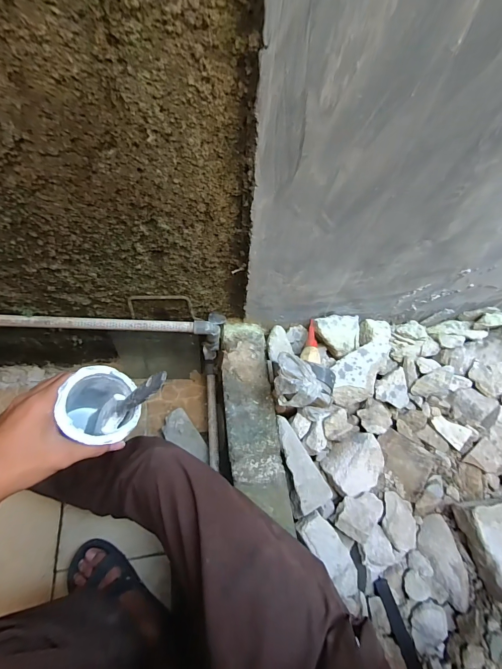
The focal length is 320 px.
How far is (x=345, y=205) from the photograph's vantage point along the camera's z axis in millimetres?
484

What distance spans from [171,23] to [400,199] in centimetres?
36.2

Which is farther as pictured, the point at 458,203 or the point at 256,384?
the point at 256,384

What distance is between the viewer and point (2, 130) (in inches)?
13.85

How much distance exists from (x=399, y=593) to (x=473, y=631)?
0.130m

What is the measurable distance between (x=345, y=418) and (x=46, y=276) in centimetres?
65.0

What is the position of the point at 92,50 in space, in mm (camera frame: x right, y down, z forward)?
(-150, -269, 304)

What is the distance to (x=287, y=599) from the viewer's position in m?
0.448

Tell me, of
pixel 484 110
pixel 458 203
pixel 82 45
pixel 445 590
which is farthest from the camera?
pixel 445 590

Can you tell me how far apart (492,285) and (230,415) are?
67.5 centimetres

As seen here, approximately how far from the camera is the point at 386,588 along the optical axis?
1.953ft

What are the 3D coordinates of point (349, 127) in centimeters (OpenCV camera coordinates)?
(11.6, -24.4, 37.8)

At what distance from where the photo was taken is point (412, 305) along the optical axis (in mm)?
778

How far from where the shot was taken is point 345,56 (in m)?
0.316

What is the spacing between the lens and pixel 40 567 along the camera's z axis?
692mm

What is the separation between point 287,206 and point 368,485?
0.563 metres

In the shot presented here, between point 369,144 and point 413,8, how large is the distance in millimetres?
124

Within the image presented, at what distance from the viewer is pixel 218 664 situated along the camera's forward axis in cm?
38.9

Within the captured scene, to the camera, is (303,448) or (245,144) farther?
(303,448)

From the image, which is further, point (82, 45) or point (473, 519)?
point (473, 519)

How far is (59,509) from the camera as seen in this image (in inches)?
29.36

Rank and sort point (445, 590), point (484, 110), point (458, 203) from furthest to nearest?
point (445, 590)
point (458, 203)
point (484, 110)

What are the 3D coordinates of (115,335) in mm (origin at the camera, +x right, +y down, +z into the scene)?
(-315, 3, 747)
